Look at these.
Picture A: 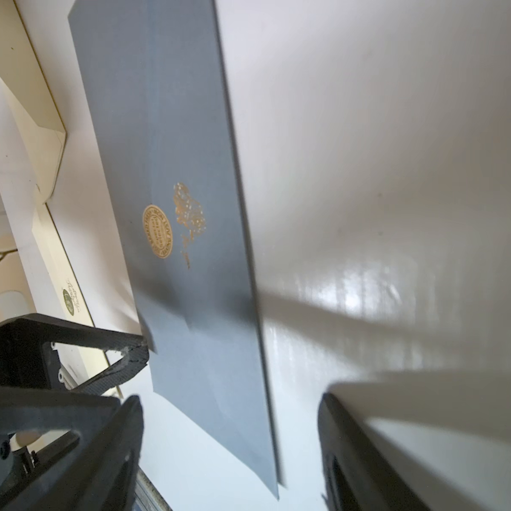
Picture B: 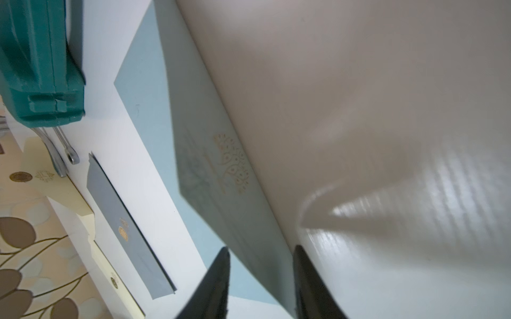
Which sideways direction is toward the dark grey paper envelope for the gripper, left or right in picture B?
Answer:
Left.
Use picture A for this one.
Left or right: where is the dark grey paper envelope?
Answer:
Left.
